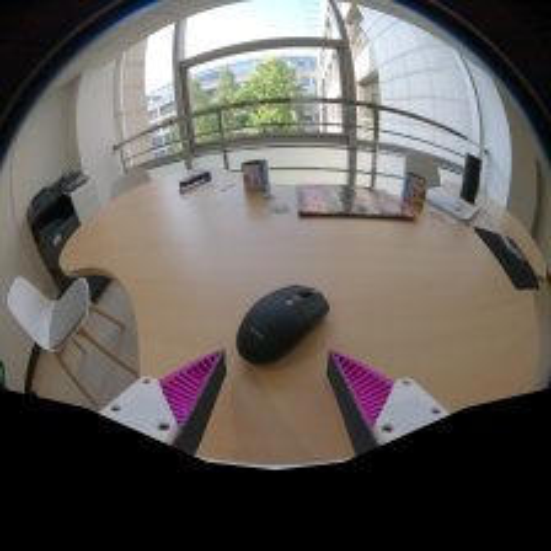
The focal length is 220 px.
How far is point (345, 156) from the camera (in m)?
1.569
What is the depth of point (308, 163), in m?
1.668
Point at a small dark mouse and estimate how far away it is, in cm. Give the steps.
Position in the image: (284, 316)
Endpoints: (258, 301), (297, 340)
Size in pixels = √((297 - 258)² + (340 - 301)²) = 55 px
True size ≈ 5.4 cm
Depth = focal length · true size / size in pixels = 220 · 5.4 / 55 = 21.6 cm
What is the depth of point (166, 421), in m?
0.064
